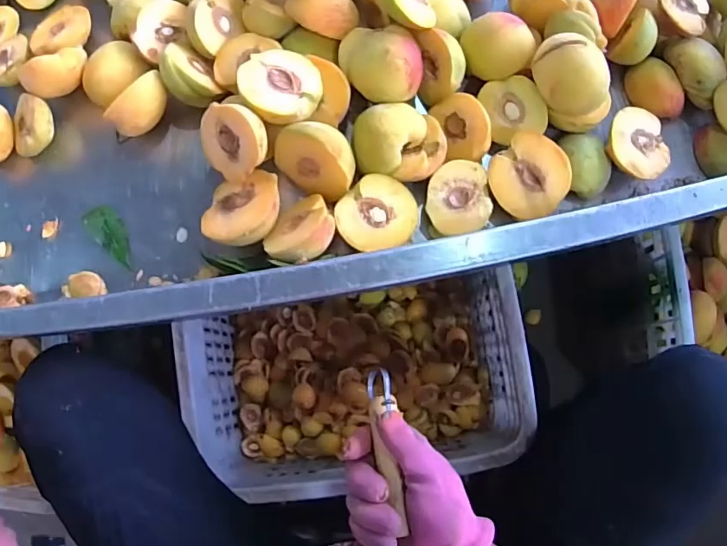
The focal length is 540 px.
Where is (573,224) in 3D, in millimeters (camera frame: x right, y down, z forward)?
(161, -33, 384)

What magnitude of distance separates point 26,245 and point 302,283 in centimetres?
29.6

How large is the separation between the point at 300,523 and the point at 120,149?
419 mm

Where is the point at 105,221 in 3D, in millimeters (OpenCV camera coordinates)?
(-230, -44, 437)

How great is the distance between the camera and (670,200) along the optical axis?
38.0cm

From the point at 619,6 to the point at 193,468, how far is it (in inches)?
23.38

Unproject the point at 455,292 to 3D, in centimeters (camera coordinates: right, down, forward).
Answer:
(12.3, 2.7, 70.6)

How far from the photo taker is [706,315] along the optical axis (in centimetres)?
60.1

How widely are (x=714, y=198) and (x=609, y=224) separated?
11.3cm

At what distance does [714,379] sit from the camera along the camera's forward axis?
327 mm

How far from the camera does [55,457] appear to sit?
40.3cm

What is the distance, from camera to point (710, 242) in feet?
2.09

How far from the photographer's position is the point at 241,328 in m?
0.72

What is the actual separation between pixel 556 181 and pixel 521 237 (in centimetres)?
6.4

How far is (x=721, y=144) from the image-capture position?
41.9 cm

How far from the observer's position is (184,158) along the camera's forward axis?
1.502 feet

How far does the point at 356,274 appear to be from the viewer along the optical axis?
1.249 feet
